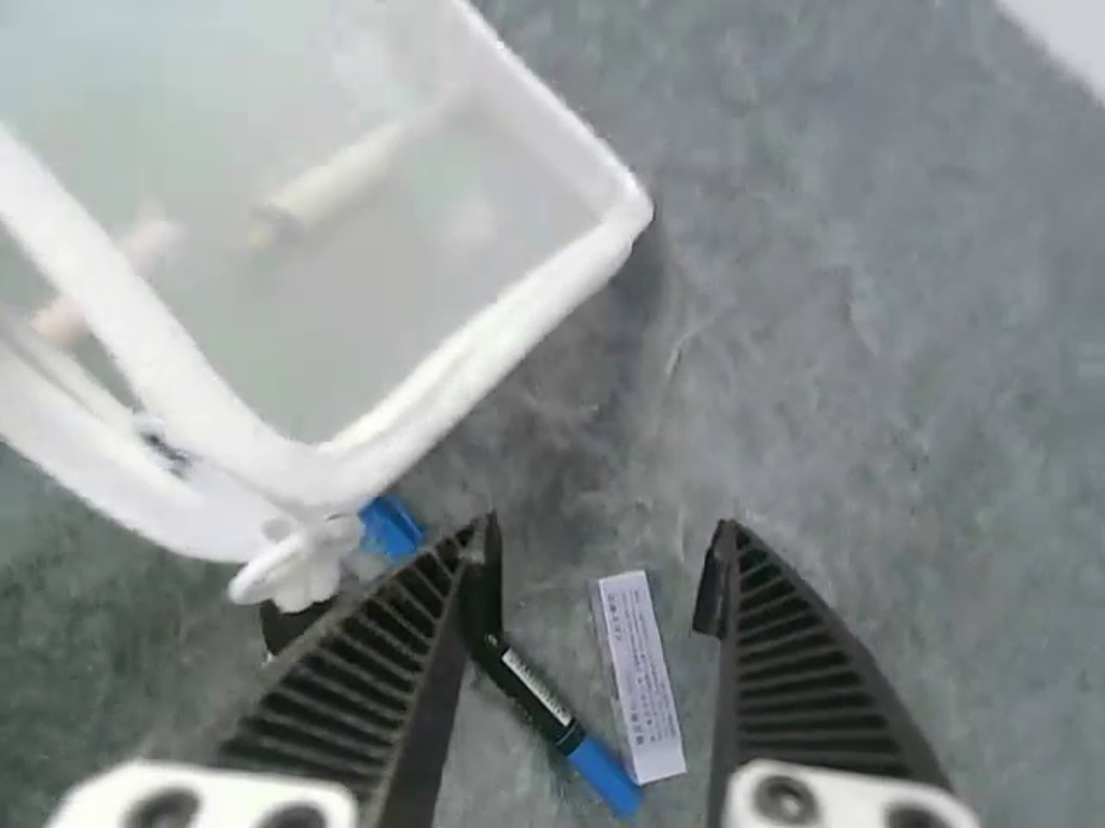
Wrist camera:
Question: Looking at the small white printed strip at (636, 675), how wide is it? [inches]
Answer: Approximately 0.7 in.

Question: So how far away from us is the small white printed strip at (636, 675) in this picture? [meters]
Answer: Approximately 0.248 m.

